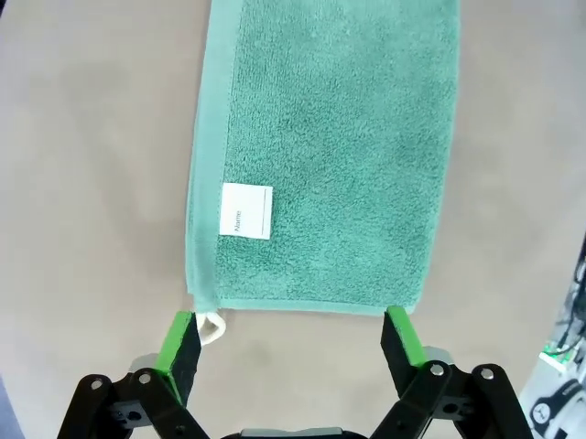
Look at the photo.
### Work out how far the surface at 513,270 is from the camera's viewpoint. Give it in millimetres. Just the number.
265

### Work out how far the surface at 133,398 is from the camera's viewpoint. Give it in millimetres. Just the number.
85

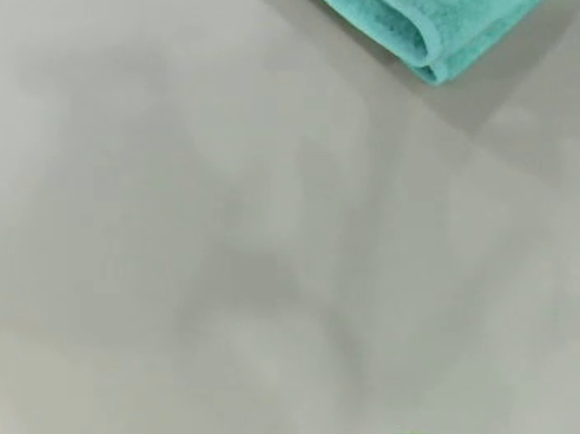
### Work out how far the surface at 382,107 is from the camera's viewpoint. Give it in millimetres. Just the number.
314

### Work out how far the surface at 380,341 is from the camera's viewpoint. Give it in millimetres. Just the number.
298

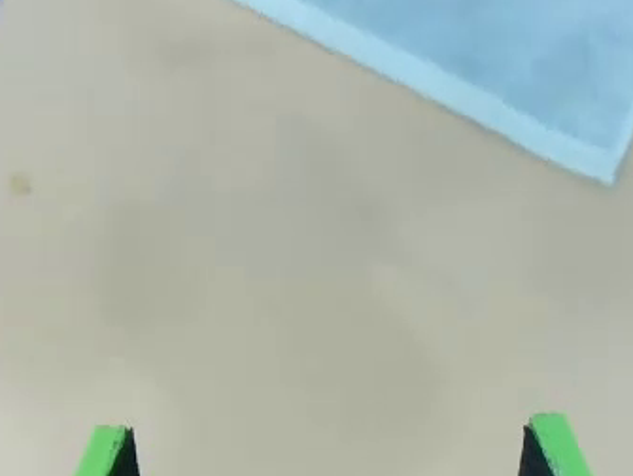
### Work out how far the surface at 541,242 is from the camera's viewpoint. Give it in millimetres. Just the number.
379

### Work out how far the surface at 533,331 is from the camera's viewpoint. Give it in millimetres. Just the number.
379

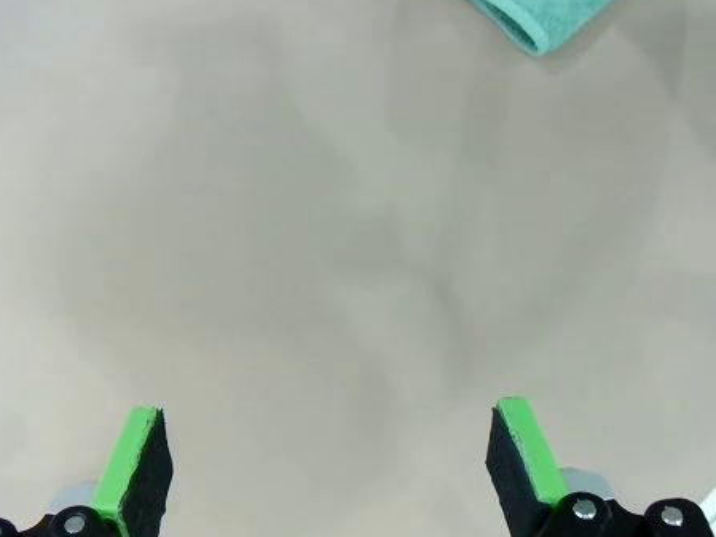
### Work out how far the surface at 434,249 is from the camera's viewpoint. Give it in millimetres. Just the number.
300

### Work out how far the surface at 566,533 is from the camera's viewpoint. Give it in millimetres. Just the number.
88

